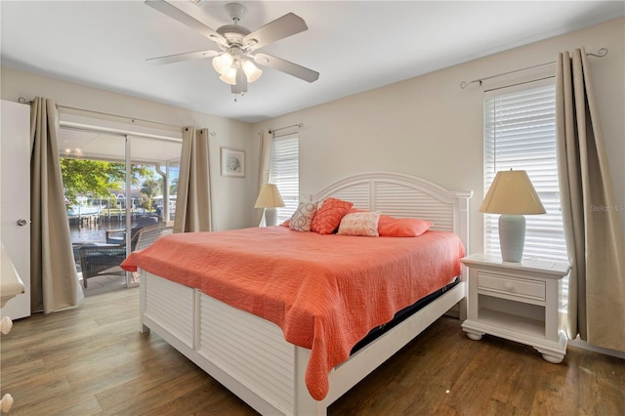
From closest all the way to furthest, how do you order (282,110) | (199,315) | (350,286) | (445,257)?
(350,286) → (199,315) → (445,257) → (282,110)

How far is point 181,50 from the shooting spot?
267 cm

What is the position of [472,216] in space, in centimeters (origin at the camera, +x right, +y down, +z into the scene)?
(151, 8, 290)

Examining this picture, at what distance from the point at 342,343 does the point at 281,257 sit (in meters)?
0.54

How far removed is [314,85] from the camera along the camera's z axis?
351cm

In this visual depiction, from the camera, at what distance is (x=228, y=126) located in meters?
4.87

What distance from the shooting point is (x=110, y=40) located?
251cm

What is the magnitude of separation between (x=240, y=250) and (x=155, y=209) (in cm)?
287

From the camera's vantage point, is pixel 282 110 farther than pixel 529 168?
Yes

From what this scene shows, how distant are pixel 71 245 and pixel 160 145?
5.49 feet

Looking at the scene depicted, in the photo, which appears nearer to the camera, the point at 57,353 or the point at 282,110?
the point at 57,353

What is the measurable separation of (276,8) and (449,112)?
6.24 ft

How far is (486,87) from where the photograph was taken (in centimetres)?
280

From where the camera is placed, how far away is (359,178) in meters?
3.67

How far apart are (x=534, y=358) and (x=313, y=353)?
1871mm

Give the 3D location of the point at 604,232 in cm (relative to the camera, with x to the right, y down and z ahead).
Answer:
(206, 18, 216)

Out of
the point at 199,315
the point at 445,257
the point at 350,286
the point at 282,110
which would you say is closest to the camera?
the point at 350,286

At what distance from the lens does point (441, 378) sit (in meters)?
1.93

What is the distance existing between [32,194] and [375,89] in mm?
3764

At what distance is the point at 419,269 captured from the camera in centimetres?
206

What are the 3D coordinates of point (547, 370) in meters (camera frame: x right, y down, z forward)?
(1.54, 1.07, 2.02)

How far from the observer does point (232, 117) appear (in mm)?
4848
